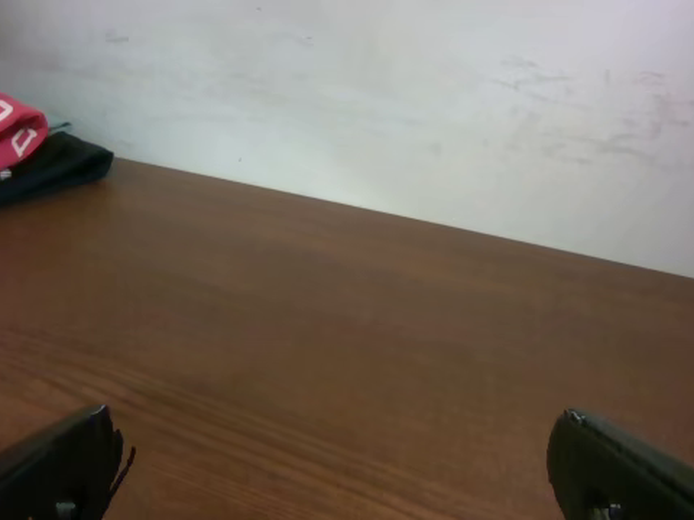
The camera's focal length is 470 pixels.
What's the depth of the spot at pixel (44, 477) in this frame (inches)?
2.8
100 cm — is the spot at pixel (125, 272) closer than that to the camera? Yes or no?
Yes
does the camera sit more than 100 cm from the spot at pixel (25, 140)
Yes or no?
No
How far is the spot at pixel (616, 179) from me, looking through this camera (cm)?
54.0
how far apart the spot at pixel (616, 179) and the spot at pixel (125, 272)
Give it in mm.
539
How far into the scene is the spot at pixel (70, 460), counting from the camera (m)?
0.077
